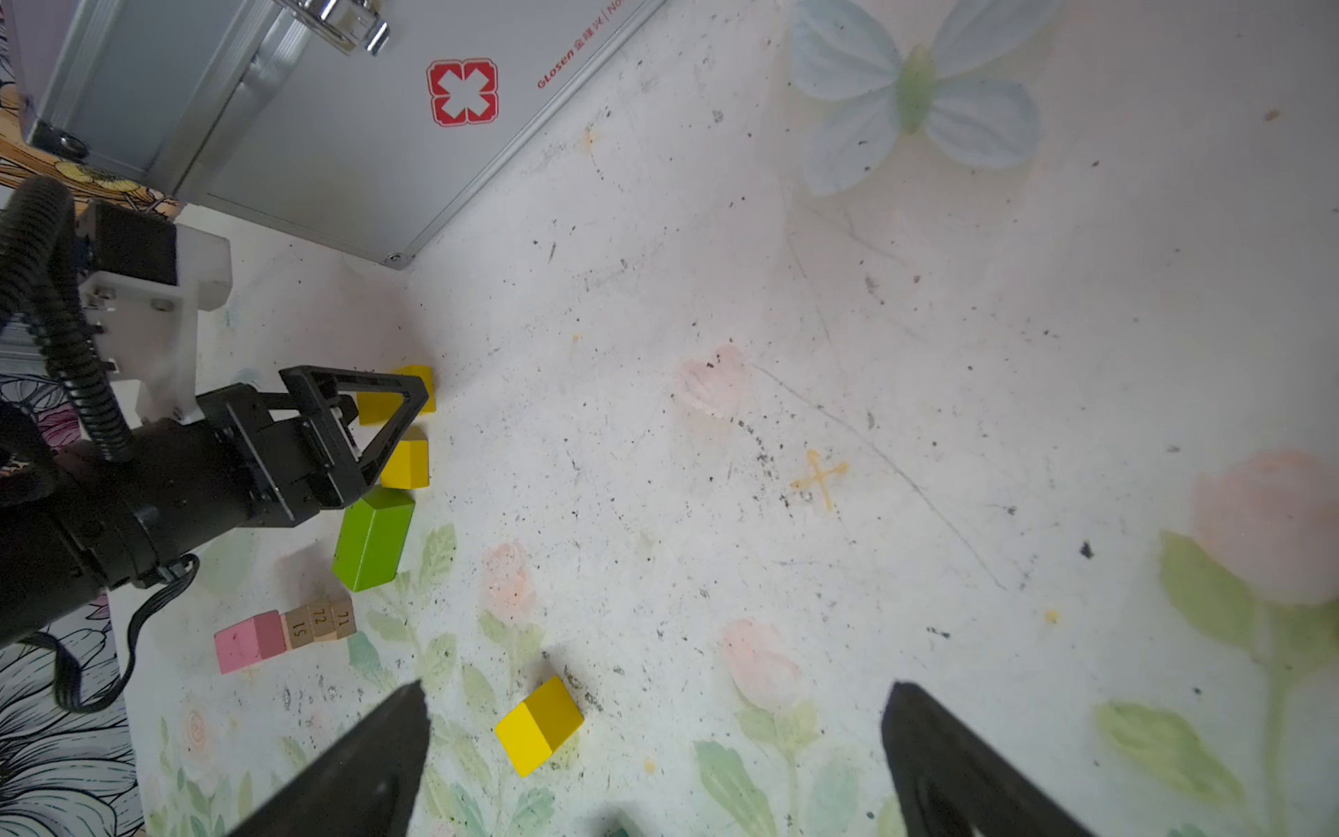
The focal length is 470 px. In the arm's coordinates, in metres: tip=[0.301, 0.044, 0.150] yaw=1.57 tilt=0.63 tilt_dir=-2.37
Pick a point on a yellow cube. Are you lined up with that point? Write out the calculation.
Yellow cube: pixel (541, 722)
Where the gripper would land, going straight down: (789, 549)
Gap right in the image ≈ -0.124 m
Gap up in the image ≈ -0.093 m
Image right, in the arm's axes = (cos(yaw), sin(yaw)) = (cos(1.57), sin(1.57)) = (0.001, 1.000)
Image up, in the arm's axes = (-sin(yaw), cos(yaw)) = (-1.000, 0.001)
Move = gap right · image right + gap up · image up = -0.124 · (0.001, 1.000) + (-0.093) · (-1.000, 0.001) = (0.093, -0.124) m
Target = tip + move = (0.301, 0.044) + (0.093, -0.124) = (0.394, -0.080) m
Length of the move = √(0.093² + (-0.124)²) = 0.155 m
Lined up (within 0.02 m)? 0.155 ≥ 0.02, so no
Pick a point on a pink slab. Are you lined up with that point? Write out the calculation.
Pink slab: pixel (248, 643)
Where the gripper would land, going straight down: (789, 549)
Gap right in the image ≈ -0.350 m
Gap up in the image ≈ -0.082 m
Image right, in the arm's axes = (cos(yaw), sin(yaw)) = (cos(1.57), sin(1.57)) = (0.001, 1.000)
Image up, in the arm's axes = (-sin(yaw), cos(yaw)) = (-1.000, 0.001)
Move = gap right · image right + gap up · image up = -0.350 · (0.001, 1.000) + (-0.082) · (-1.000, 0.001) = (0.082, -0.350) m
Target = tip + move = (0.301, 0.044) + (0.082, -0.350) = (0.383, -0.306) m
Length of the move = √(0.082² + (-0.350)²) = 0.359 m
Lined up (within 0.02 m)? 0.359 ≥ 0.02, so no
